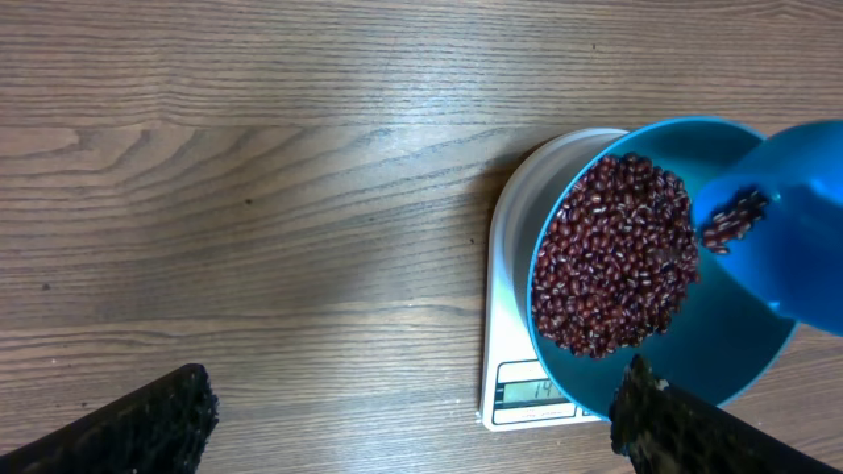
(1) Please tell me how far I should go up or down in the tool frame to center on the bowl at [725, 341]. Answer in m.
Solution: Down by 0.101 m
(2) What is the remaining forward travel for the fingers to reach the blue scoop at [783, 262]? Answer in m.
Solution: 0.087 m
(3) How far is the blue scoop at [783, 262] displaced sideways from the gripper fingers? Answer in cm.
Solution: Right by 15.4 cm
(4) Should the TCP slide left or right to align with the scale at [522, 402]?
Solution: Right
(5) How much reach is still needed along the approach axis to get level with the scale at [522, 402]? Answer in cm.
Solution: 16.1 cm
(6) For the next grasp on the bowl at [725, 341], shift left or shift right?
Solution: Right
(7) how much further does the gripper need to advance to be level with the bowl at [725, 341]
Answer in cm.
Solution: 13.7 cm
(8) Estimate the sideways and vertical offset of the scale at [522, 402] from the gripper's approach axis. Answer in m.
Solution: Right by 0.075 m / down by 0.178 m
